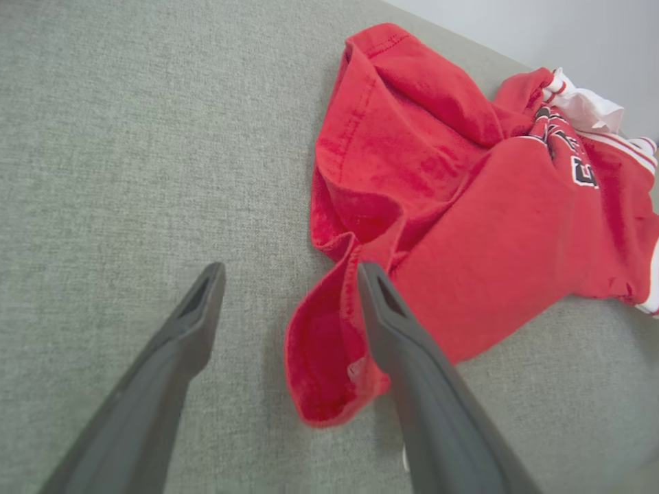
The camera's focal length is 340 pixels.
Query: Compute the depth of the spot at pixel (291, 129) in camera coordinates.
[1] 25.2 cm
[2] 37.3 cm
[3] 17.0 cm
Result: [3]
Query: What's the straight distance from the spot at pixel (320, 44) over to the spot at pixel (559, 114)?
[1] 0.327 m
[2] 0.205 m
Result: [2]
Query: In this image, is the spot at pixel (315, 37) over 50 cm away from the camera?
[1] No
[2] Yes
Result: [1]
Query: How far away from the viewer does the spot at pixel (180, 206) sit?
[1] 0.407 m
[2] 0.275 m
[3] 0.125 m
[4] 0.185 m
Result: [3]
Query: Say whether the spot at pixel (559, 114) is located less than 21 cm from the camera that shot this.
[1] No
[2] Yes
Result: [1]
